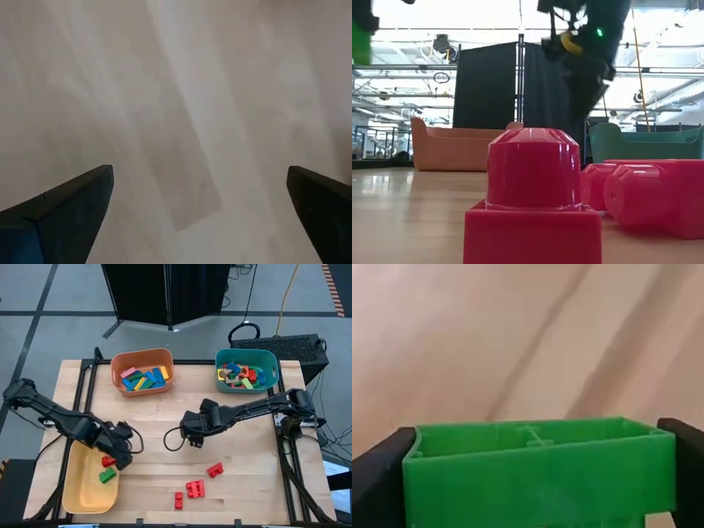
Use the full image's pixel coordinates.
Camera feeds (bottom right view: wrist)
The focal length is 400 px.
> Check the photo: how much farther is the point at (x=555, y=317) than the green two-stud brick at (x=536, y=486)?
~18.2 centimeters.
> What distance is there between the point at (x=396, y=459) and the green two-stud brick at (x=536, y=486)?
~3.0 centimeters.
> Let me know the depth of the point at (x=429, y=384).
~24.8 centimeters.
